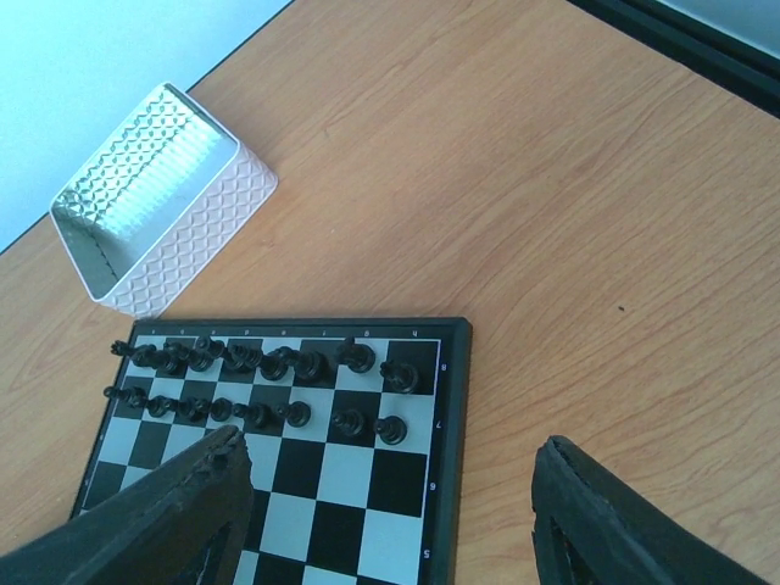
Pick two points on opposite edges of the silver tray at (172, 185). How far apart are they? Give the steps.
True size: about 19.5 cm
Opposite edges: (83, 281), (224, 128)
Size in pixels = sqrt((224 - 83)^2 + (281 - 128)^2) = 208 px
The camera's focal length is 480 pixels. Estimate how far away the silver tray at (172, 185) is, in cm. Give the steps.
Distance = focal length * true size / size in pixels = 480 * 19.5 / 208 = 45.0 cm
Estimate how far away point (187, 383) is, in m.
0.340
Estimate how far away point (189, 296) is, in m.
0.398
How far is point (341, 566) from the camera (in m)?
0.249
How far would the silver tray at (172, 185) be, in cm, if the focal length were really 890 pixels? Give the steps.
Distance = focal length * true size / size in pixels = 890 * 19.5 / 208 = 83.4 cm
